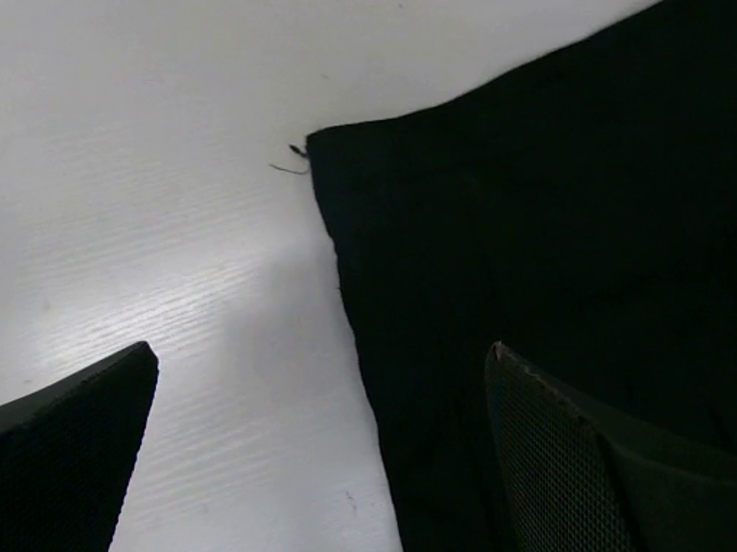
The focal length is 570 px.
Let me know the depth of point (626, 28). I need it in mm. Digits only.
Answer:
370
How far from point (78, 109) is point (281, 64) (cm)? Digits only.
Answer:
12.0
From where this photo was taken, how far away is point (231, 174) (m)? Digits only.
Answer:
0.331
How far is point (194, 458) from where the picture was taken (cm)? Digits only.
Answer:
32.3
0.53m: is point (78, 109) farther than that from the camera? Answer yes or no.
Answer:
no
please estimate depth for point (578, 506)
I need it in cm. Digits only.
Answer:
8.9
